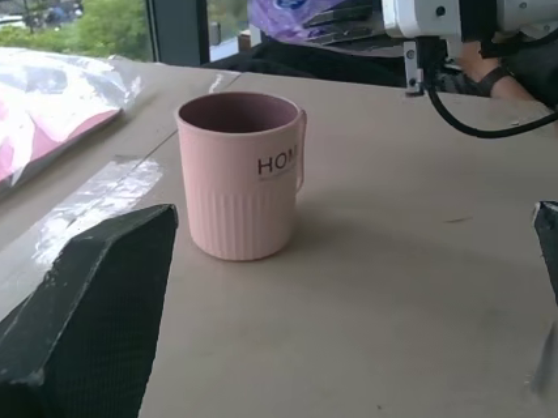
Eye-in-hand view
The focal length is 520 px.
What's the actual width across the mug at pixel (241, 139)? 0.08 m
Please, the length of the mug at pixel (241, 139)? 0.12 m
